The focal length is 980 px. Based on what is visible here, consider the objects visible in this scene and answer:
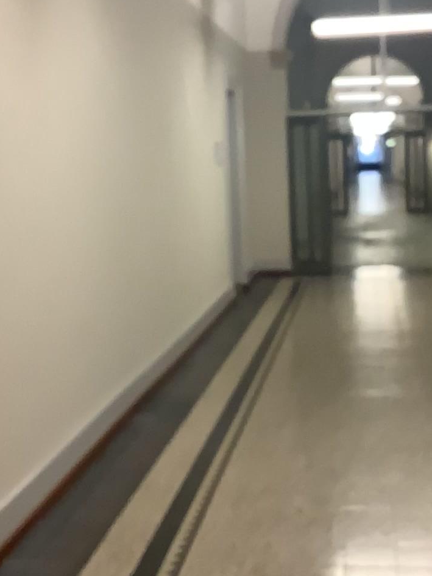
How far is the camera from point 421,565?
3703 millimetres

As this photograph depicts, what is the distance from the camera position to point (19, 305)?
4370 mm

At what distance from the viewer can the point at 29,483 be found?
443 cm

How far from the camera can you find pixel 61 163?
4.94 meters

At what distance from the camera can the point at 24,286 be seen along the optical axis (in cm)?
443

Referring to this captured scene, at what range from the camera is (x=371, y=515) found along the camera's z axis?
4.23m

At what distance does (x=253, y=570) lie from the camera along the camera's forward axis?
12.3 ft
